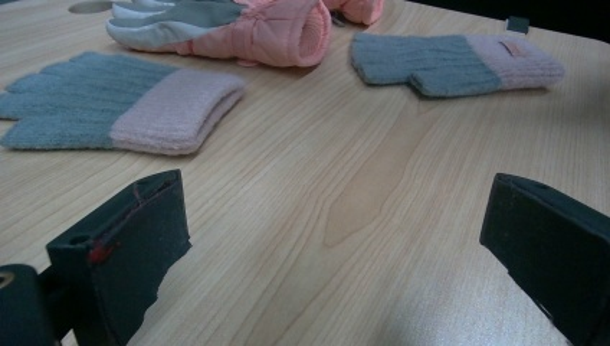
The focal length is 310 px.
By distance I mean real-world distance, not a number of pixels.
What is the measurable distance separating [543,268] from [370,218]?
86mm

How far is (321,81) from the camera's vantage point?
24.9 cm

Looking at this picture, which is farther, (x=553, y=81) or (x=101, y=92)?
(x=553, y=81)

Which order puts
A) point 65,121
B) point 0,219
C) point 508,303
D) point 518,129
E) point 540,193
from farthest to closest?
point 518,129 → point 65,121 → point 0,219 → point 508,303 → point 540,193

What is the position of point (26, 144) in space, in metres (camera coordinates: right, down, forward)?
(-0.161, -0.016, 0.179)

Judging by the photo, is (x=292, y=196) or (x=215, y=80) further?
(x=215, y=80)

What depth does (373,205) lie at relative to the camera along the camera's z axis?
160mm

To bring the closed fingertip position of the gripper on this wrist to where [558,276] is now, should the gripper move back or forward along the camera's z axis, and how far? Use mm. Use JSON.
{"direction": "back", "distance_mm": 47}

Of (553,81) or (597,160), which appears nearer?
(597,160)

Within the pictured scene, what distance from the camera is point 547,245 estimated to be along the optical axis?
69 millimetres

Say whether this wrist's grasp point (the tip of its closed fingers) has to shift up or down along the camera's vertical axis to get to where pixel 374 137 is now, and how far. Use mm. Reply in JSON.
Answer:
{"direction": "up", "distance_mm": 30}

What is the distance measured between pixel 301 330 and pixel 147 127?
141 millimetres

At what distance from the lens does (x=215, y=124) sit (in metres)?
0.204

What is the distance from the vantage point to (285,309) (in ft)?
0.398

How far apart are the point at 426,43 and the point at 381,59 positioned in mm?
54

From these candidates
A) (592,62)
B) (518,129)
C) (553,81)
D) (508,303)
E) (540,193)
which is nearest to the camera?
(540,193)

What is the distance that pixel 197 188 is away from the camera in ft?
0.541

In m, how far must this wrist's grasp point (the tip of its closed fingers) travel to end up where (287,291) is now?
0.046

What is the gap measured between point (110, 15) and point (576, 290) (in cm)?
43.9

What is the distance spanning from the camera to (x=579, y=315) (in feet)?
0.206

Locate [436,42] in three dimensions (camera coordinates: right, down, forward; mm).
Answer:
(119, -118, 282)

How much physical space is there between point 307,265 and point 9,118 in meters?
0.220

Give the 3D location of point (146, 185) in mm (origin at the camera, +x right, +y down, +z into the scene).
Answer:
(-40, 3, 79)

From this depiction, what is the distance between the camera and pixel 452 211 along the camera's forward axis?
15.9 cm

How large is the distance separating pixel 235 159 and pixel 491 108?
0.614 feet

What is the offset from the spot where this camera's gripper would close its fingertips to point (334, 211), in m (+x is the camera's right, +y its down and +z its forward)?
(0.005, 0.011, 0.043)

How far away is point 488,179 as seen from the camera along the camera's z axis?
176mm
